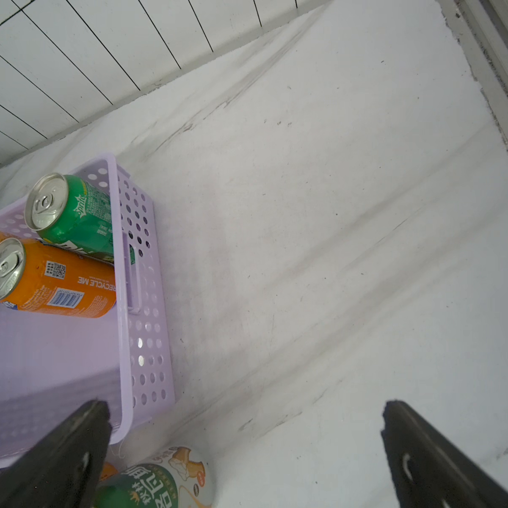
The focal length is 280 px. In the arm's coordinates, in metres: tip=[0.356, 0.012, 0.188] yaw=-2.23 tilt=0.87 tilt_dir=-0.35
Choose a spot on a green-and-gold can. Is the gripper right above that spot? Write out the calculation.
Green-and-gold can: pixel (170, 480)
Spot straight below the gripper: (314, 384)
Offset right in the image ≈ -0.106 m
Offset up in the image ≈ -0.064 m
Image right, in the arm's axes = (cos(yaw), sin(yaw)) = (cos(-2.23), sin(-2.23)) = (-0.612, -0.790)
Image up, in the arm's axes = (-sin(yaw), cos(yaw)) = (0.790, -0.612)
Move = offset right × image right + offset up × image up = -0.106 × (-0.612, -0.790) + (-0.064) × (0.790, -0.612) = (0.014, 0.123) m
Target = tip + move = (0.356, 0.012) + (0.014, 0.123) = (0.370, 0.135) m
Distance to move = √(0.014² + 0.123²) = 0.124 m
Lined up (within 0.02 m)? 0.124 ≥ 0.02, so no
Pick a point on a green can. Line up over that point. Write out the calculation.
Green can: pixel (68, 214)
Spot straight below the gripper: (314, 384)
Offset right in the image ≈ -0.195 m
Offset up in the image ≈ 0.132 m
Image right, in the arm's axes = (cos(yaw), sin(yaw)) = (cos(-2.23), sin(-2.23)) = (-0.612, -0.790)
Image up, in the arm's axes = (-sin(yaw), cos(yaw)) = (0.790, -0.612)
Move = offset right × image right + offset up × image up = -0.195 × (-0.612, -0.790) + 0.132 × (0.790, -0.612) = (0.224, 0.073) m
Target = tip + move = (0.356, 0.012) + (0.224, 0.073) = (0.580, 0.085) m
Distance to move = √(0.224² + 0.073²) = 0.236 m
Lined up already (within 0.02 m)? 0.236 ≥ 0.02, so no
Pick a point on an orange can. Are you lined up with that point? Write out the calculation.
Orange can: pixel (37, 277)
Spot straight below the gripper: (314, 384)
Offset right in the image ≈ -0.226 m
Offset up in the image ≈ 0.081 m
Image right, in the arm's axes = (cos(yaw), sin(yaw)) = (cos(-2.23), sin(-2.23)) = (-0.612, -0.790)
Image up, in the arm's axes = (-sin(yaw), cos(yaw)) = (0.790, -0.612)
Move = offset right × image right + offset up × image up = -0.226 × (-0.612, -0.790) + 0.081 × (0.790, -0.612) = (0.202, 0.129) m
Target = tip + move = (0.356, 0.012) + (0.202, 0.129) = (0.558, 0.141) m
Distance to move = √(0.202² + 0.129²) = 0.240 m
Lined up (within 0.02 m)? 0.240 ≥ 0.02, so no
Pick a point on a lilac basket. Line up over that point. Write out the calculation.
Lilac basket: pixel (23, 365)
Spot straight below the gripper: (314, 384)
Offset right in the image ≈ -0.374 m
Offset up in the image ≈ 0.010 m
Image right, in the arm's axes = (cos(yaw), sin(yaw)) = (cos(-2.23), sin(-2.23)) = (-0.612, -0.790)
Image up, in the arm's axes = (-sin(yaw), cos(yaw)) = (0.790, -0.612)
Move = offset right × image right + offset up × image up = -0.374 × (-0.612, -0.790) + 0.010 × (0.790, -0.612) = (0.237, 0.289) m
Target = tip + move = (0.356, 0.012) + (0.237, 0.289) = (0.593, 0.301) m
Distance to move = √(0.237² + 0.289²) = 0.374 m
Lined up already (within 0.02 m)? 0.374 ≥ 0.02, so no
